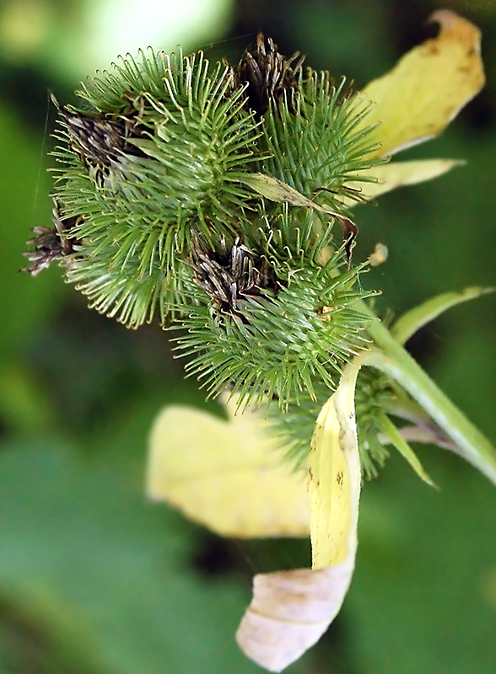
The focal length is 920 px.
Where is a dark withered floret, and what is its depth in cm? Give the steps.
Position in the image: (99, 136)
Endpoints: (64, 125), (142, 152)
Apparent span = sqrt((142 - 64)^2 + (152 - 125)^2) = 83 px
Real span ≈ 1.0 cm
Depth = focal length * real span / apparent span = 920 * 1.0 / 83 = 11.1 cm
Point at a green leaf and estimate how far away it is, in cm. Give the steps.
Position in the image: (402, 446)
Endpoints: (378, 414), (433, 486)
Apparent span = sqrt((433 - 378)^2 + (486 - 414)^2) = 91 px
Real span ≈ 1.3 cm
Depth = focal length * real span / apparent span = 920 * 1.3 / 91 = 13.1 cm
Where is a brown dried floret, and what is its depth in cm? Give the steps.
Position in the image: (230, 274)
Endpoints: (191, 253), (275, 296)
Apparent span = sqrt((275 - 191)^2 + (296 - 253)^2) = 94 px
Real span ≈ 1.2 cm
Depth = focal length * real span / apparent span = 920 * 1.2 / 94 = 11.7 cm
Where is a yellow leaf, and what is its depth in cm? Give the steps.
Position in the image: (335, 478)
Endpoints: (330, 564), (348, 367)
Apparent span = sqrt((348 - 330)^2 + (564 - 367)^2) = 198 px
Real span ≈ 2.5 cm
Depth = focal length * real span / apparent span = 920 * 2.5 / 198 = 11.6 cm
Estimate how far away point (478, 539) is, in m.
0.202
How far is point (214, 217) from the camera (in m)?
0.120
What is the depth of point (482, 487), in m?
0.201
